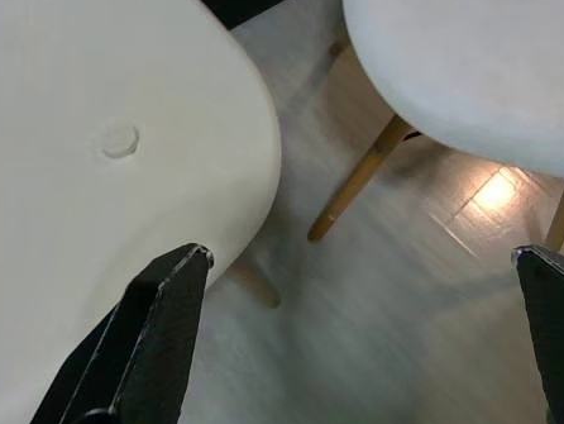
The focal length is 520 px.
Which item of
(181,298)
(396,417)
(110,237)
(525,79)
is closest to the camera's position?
(181,298)

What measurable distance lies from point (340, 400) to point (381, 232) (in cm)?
26.3

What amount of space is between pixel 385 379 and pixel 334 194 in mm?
294

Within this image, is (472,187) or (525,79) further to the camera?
(472,187)

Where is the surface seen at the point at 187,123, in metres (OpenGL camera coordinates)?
(-0.061, 0.058, -0.342)

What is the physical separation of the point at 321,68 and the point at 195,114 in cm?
60.0

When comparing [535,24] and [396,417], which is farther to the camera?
[396,417]

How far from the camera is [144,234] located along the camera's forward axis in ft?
1.017

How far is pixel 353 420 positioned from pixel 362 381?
5.8 centimetres

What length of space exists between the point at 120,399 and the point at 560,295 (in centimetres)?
7.5

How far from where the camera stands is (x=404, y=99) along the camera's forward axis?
17.87 inches

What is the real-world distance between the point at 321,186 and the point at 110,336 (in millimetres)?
758

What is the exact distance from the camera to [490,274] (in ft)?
2.582

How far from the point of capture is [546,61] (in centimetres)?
44.0

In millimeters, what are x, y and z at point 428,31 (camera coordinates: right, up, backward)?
(131, 163, -450)

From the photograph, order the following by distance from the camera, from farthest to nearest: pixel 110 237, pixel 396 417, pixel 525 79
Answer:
pixel 396 417, pixel 525 79, pixel 110 237

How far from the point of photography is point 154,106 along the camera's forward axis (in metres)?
0.341

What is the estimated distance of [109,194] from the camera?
0.314 metres

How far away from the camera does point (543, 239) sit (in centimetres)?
80.6

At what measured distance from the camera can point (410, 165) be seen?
846 mm

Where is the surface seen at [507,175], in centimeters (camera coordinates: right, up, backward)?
(38.0, 6.2, -83.9)

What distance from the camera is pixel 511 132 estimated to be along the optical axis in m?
0.430
